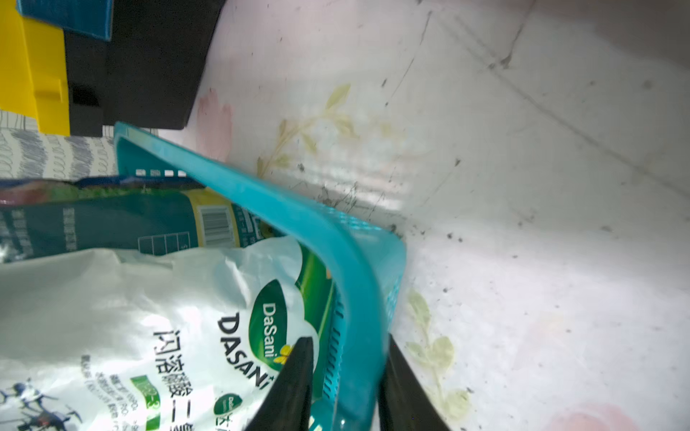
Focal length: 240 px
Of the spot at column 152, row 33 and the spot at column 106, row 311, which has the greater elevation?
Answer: The spot at column 106, row 311.
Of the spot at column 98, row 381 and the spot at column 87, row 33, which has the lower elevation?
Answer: The spot at column 87, row 33.
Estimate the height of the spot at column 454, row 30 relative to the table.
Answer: About 0.0 cm.
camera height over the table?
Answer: About 15.8 cm.
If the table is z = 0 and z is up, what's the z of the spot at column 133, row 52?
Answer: About 7.8 cm.
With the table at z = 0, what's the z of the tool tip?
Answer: About 9.1 cm.
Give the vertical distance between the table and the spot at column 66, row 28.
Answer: About 13.0 cm.
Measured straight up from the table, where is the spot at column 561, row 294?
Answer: About 0.0 cm.
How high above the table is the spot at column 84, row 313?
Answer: About 15.4 cm.
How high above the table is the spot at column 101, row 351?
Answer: About 15.0 cm.
